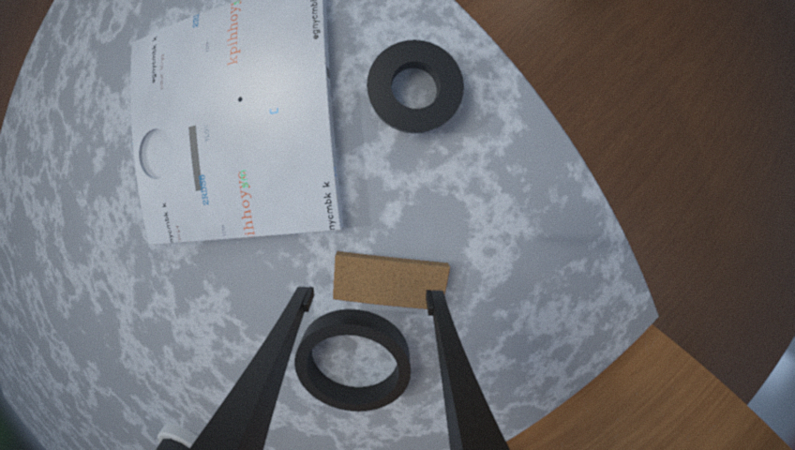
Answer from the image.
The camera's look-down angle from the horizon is 76 deg.
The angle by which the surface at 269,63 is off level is 0 deg.
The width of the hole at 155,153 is 41 mm.
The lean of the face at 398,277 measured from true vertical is 90 deg.
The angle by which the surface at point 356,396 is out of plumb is 0 deg.
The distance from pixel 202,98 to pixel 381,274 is 189 mm.
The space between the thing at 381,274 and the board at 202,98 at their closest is 19 mm.
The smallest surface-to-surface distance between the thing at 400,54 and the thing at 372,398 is 141 mm.
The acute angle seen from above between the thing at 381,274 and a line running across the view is 7 deg.
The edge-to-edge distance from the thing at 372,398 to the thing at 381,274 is 11 mm.
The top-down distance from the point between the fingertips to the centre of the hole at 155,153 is 196 mm.
